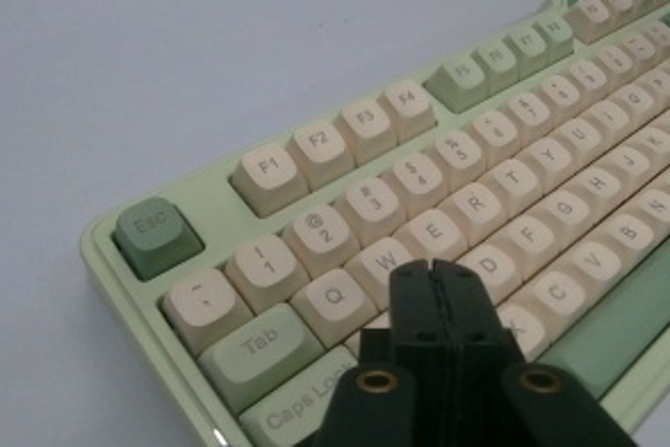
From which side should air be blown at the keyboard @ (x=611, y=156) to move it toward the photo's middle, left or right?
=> Right
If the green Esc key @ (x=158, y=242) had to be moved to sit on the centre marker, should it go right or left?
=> Right
